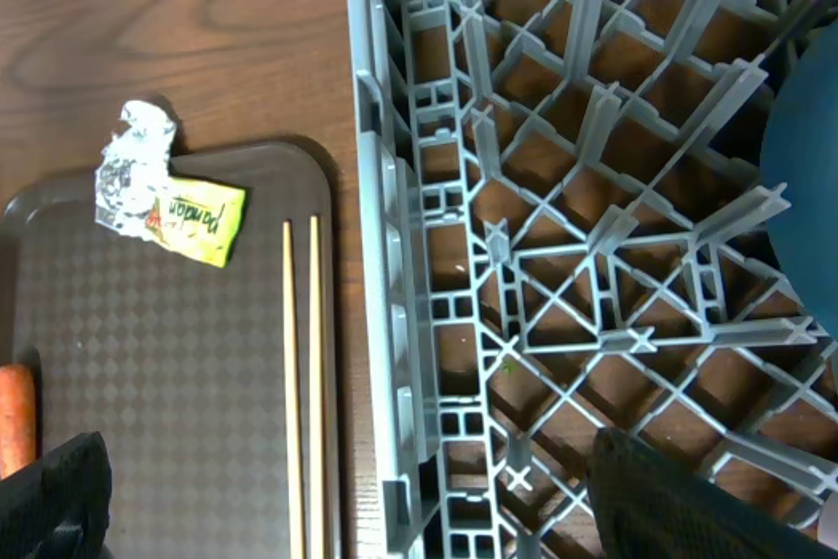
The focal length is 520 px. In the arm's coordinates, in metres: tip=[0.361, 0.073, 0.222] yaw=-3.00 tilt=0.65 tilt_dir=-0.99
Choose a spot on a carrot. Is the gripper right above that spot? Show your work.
Carrot: at (13, 392)
Going straight down, the gripper lands at: (471, 402)
Offset right in the picture ≈ -0.337 m
Offset up in the picture ≈ -0.003 m
Picture right, in the arm's axes = (cos(yaw), sin(yaw)) = (cos(-3.00), sin(-3.00)) = (-0.990, -0.141)
Picture up, in the arm's axes = (-sin(yaw), cos(yaw)) = (0.141, -0.990)
Move = offset right × picture right + offset up × picture up = -0.337 × (-0.990, -0.141) + (-0.003) × (0.141, -0.990) = (0.333, 0.050) m
New position = tip + move = (0.361, 0.073) + (0.333, 0.050) = (0.694, 0.123) m
Distance to move = √(0.333² + 0.050²) = 0.337 m
Lined up (within 0.02 m)? 0.337 ≥ 0.02, so no
